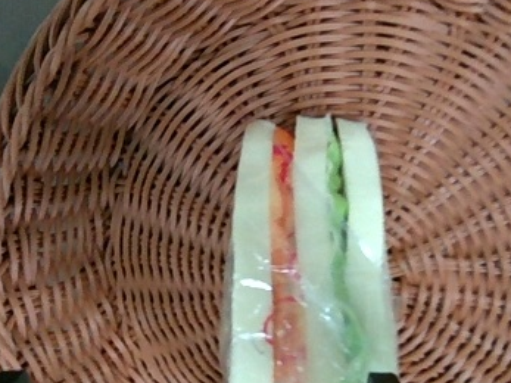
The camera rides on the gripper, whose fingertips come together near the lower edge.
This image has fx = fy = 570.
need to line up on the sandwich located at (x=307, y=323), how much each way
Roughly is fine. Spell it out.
right: three centimetres / up: one centimetre
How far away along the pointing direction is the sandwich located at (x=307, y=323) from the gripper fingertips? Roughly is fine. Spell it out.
one centimetre
